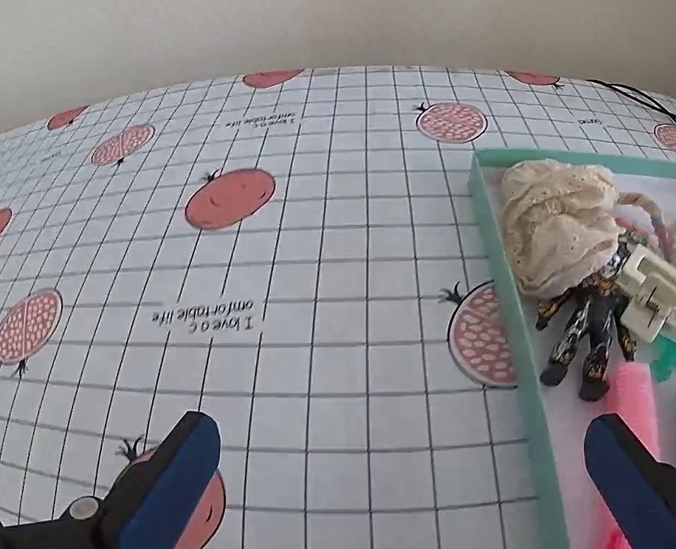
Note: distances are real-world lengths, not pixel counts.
The distance of pixel (596, 101) from pixel (34, 398) is about 21.2in.
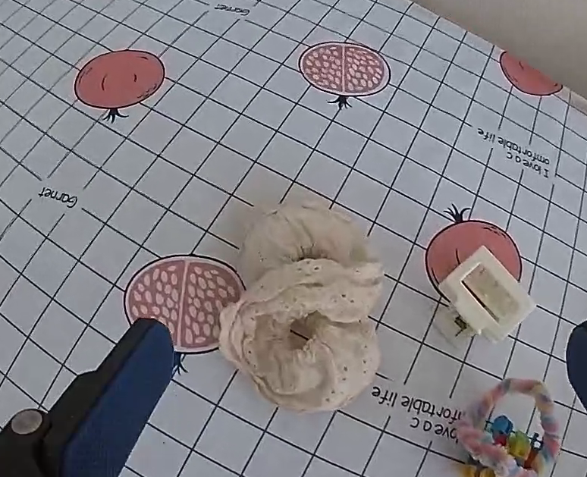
The distance of pixel (477, 143) from pixel (304, 274) is about 6.9in.
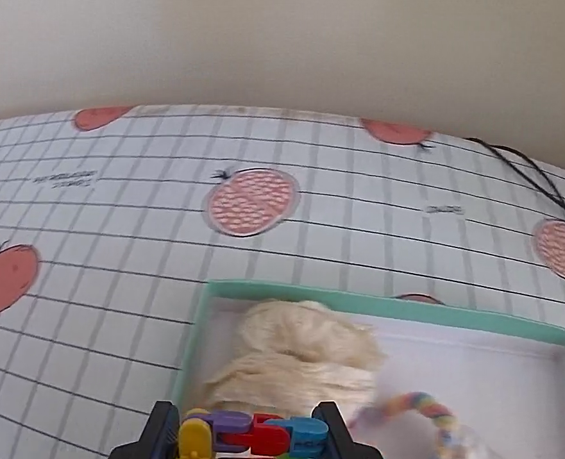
The distance of pixel (227, 3) from pixel (247, 199) is about 8.4in.
